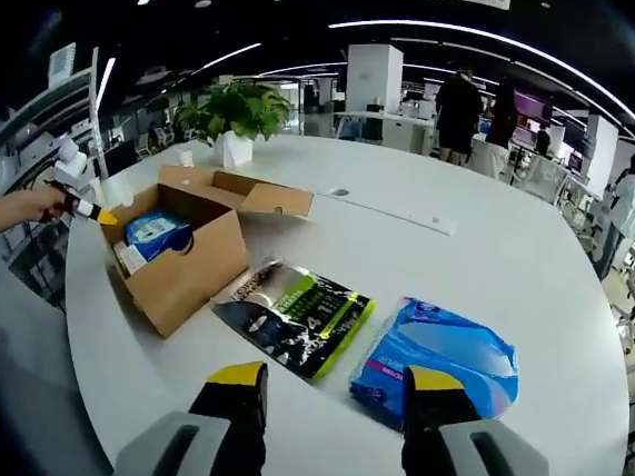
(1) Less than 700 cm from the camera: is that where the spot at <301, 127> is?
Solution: Yep.
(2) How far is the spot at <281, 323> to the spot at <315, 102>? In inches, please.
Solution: 257.7 in.
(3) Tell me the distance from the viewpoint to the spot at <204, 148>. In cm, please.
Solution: 117.8 cm.
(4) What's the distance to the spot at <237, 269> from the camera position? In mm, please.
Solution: 297 mm.
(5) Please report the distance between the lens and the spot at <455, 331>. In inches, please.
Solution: 5.7 in.
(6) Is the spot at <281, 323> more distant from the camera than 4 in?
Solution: Yep.
